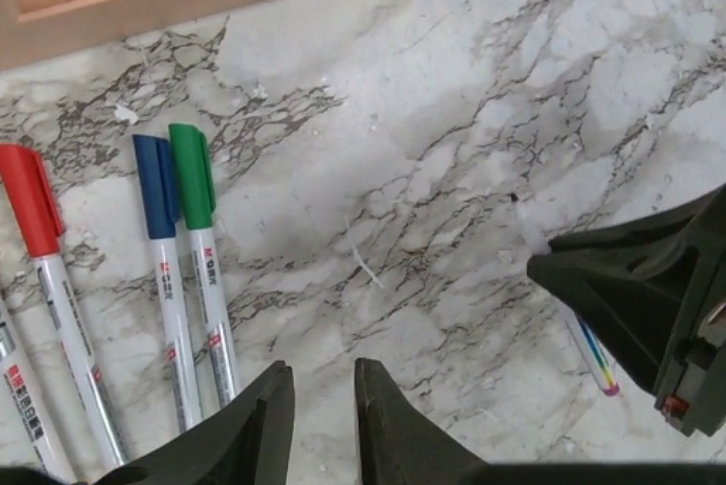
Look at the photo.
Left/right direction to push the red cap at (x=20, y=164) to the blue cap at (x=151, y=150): right.
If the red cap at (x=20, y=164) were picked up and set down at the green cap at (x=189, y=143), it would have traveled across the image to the right.
